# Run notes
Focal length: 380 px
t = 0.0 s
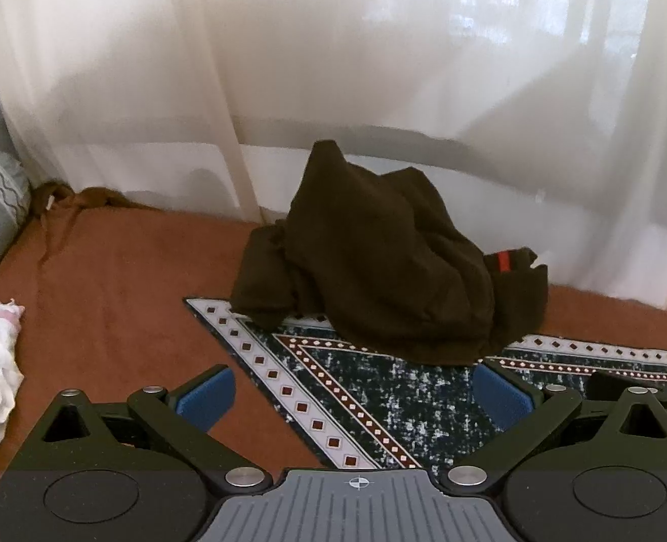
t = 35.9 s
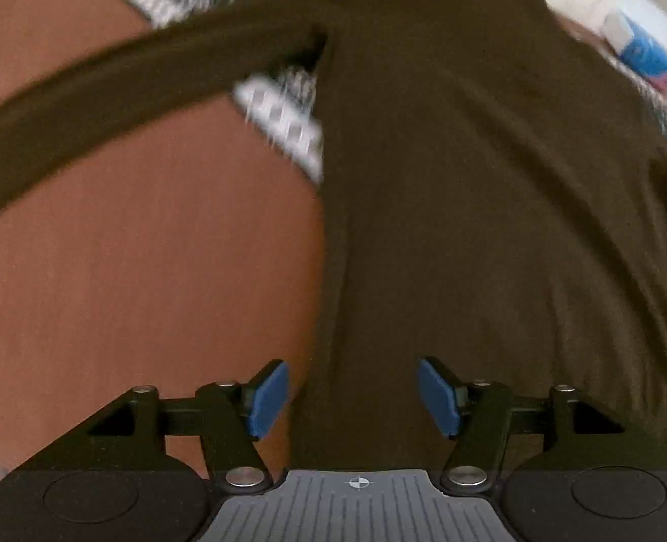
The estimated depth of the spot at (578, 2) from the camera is 15.5 inches.
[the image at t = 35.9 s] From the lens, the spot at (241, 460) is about 2.6 inches away.
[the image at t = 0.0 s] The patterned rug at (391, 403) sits 12.3 inches from the camera.
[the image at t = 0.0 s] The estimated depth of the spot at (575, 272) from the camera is 16.7 inches.
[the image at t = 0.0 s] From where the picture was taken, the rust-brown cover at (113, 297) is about 15.8 inches away.
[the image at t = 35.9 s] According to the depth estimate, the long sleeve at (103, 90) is 8.9 inches from the camera.
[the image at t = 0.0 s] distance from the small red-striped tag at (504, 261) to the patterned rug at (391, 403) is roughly 7.6 inches
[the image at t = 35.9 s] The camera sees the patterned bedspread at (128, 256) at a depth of 7.7 inches.
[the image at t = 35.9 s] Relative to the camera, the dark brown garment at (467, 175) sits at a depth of 9.7 inches.
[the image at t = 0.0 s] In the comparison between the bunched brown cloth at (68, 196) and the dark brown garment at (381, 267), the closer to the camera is the dark brown garment.
